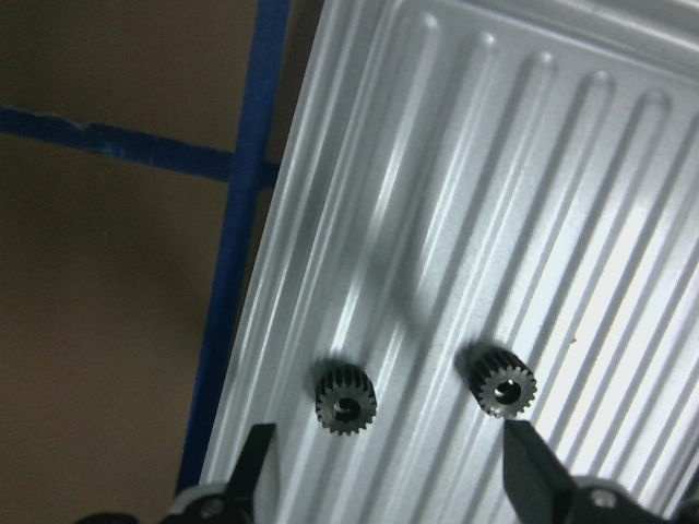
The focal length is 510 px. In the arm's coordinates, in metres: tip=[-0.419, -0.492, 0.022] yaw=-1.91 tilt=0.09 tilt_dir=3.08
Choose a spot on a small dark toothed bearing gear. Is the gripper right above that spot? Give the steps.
Small dark toothed bearing gear: pixel (345, 397)
Where the gripper would land: (381, 399)
Gap right in the image ~ -0.013 m
Gap up in the image ~ 0.007 m
Image right, in the arm's axes = (cos(yaw), sin(yaw)) = (cos(-1.91), sin(-1.91)) = (-0.333, -0.943)
Image up, in the arm's axes = (-sin(yaw), cos(yaw)) = (0.943, -0.333)
Move = gap right * image right + gap up * image up = -0.013 * (-0.333, -0.943) + 0.007 * (0.943, -0.333) = (0.011, 0.010) m
New position = tip + move = (-0.419, -0.492) + (0.011, 0.010) = (-0.408, -0.482) m
Length of the move = sqrt(0.011**2 + 0.010**2) = 0.015 m
Lined up (within 0.02 m)? 0.015 < 0.02, so yes
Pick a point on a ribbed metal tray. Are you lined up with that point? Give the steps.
Ribbed metal tray: pixel (488, 179)
Where the gripper would land: (381, 399)
Gap right in the image ~ 0.037 m
Gap up in the image ~ 0.081 m
Image right, in the arm's axes = (cos(yaw), sin(yaw)) = (cos(-1.91), sin(-1.91)) = (-0.333, -0.943)
Image up, in the arm's axes = (-sin(yaw), cos(yaw)) = (0.943, -0.333)
Move = gap right * image right + gap up * image up = 0.037 * (-0.333, -0.943) + 0.081 * (0.943, -0.333) = (0.064, -0.062) m
New position = tip + move = (-0.419, -0.492) + (0.064, -0.062) = (-0.355, -0.554) m
Length of the move = sqrt(0.064**2 + (-0.062)**2) = 0.089 m
Lined up (within 0.02 m)? 0.089 >= 0.02, so no
